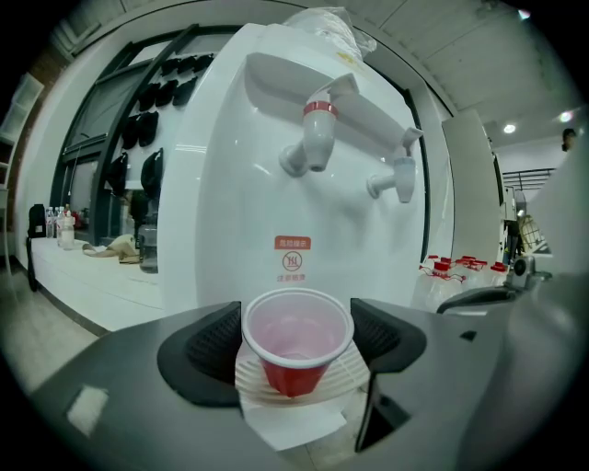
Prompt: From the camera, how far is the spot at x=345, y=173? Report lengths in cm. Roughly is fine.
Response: Close to 15 cm.

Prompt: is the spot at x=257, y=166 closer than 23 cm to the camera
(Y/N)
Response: Y

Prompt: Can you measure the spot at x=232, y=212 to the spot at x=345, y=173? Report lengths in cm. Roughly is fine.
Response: About 13 cm, straight-line.

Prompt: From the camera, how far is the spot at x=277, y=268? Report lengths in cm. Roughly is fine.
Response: The camera is 12 cm from the spot at x=277, y=268.

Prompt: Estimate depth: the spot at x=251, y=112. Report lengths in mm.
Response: Estimated at 101 mm.

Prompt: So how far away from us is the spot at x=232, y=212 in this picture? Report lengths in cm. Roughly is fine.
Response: 10 cm from the camera.

